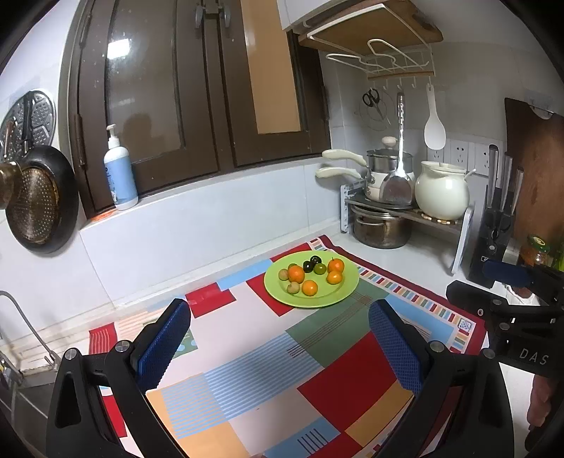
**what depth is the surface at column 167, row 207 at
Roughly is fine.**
42 cm

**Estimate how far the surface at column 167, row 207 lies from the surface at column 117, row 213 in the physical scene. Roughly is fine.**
12 cm

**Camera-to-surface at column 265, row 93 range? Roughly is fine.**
53 cm

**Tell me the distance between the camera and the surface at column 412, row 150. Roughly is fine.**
58 cm

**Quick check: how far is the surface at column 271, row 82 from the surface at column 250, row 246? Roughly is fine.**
49 cm

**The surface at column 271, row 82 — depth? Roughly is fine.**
53 cm

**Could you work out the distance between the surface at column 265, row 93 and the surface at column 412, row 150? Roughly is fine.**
51 cm

